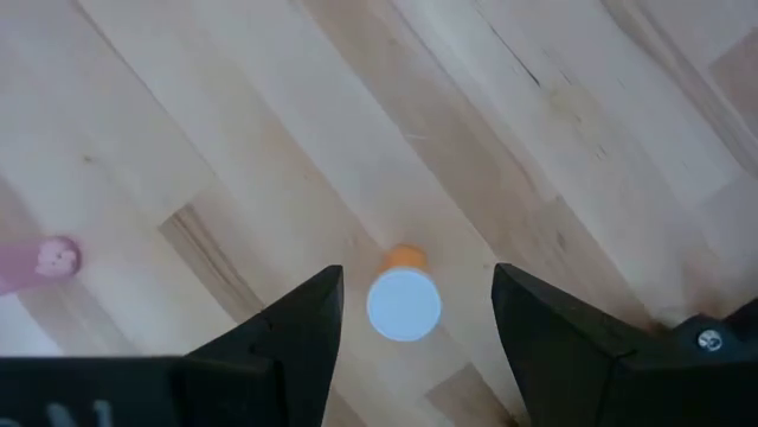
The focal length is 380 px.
I want to know the distance between the gripper fingertips and the orange bottle @ (403, 297). Report lengths in cm. 2.8 cm.
